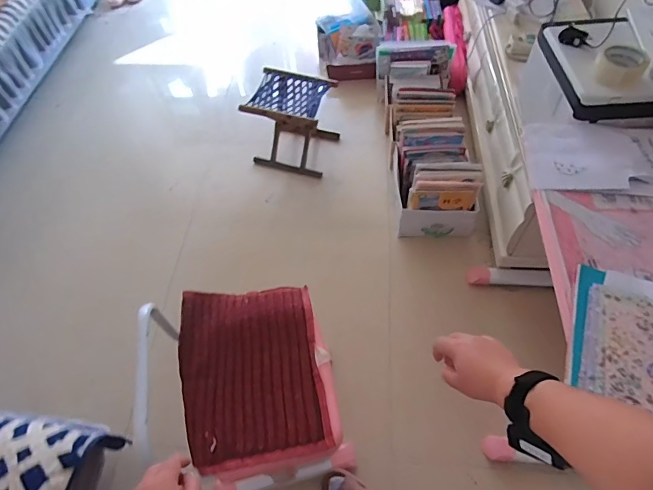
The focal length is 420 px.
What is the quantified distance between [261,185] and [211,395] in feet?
3.39

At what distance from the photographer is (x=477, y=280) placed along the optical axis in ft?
5.09

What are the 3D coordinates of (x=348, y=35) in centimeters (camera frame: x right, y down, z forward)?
(10.4, -99.8, 200.2)

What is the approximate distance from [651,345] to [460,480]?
729 millimetres

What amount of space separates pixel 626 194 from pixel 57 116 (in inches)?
91.79

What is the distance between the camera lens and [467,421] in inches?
50.23

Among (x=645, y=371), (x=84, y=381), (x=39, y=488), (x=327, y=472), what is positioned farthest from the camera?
(x=84, y=381)

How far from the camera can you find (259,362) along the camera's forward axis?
1036 mm

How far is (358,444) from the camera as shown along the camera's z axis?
4.041 ft

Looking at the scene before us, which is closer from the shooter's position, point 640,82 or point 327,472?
point 640,82

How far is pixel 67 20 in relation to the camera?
7.212ft

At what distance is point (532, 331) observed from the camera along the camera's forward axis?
146.2cm

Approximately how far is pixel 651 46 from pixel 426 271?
90.9 centimetres

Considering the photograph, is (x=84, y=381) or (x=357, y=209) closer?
(x=84, y=381)

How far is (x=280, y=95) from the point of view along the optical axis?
164.0cm

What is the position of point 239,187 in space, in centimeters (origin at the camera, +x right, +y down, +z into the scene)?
(-37.9, -25.0, 182.3)

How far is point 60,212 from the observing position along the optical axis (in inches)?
77.87

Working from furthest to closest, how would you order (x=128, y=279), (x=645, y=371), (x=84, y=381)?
(x=128, y=279), (x=84, y=381), (x=645, y=371)

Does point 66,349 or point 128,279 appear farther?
point 128,279

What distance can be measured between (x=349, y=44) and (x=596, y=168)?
56.50 inches

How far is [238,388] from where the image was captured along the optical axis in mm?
1004

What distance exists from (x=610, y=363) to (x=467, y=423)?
0.71 meters

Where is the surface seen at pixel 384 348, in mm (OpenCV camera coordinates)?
(196, 350, 1417)
